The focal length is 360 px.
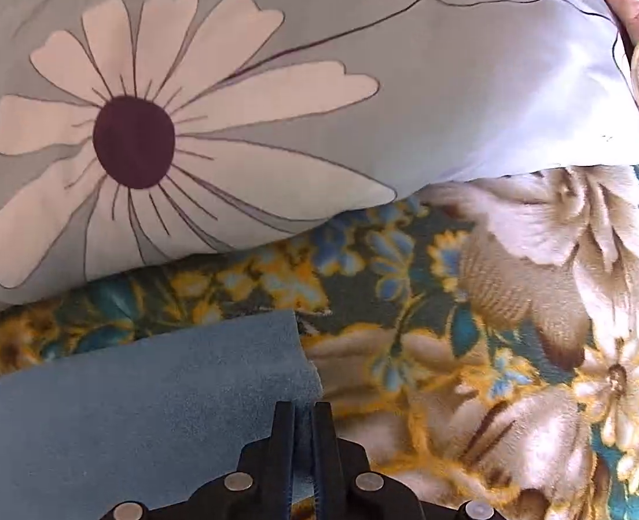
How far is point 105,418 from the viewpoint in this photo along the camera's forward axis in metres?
0.102

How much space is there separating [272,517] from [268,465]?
0.017 metres

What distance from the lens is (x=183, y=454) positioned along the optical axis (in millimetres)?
98

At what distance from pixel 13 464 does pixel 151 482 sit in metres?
0.072

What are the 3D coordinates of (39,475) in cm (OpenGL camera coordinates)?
(-11.1, -7.9, -8.8)

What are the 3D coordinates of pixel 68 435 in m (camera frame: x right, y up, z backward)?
(-0.094, -0.062, -0.097)

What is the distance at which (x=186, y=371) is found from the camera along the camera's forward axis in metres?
0.112

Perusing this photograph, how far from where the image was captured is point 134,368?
111 millimetres

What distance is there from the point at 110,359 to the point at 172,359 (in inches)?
1.04

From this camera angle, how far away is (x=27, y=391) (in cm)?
10.3

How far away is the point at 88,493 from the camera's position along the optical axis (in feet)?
0.286

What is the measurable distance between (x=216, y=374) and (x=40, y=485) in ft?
0.302

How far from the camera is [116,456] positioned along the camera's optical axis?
9.5 centimetres

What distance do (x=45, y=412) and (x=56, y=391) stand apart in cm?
1.1

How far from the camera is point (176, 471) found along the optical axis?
0.095 m

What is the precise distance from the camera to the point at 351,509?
5.8 cm

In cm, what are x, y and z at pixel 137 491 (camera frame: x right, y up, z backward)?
(-6.2, -7.6, -9.0)
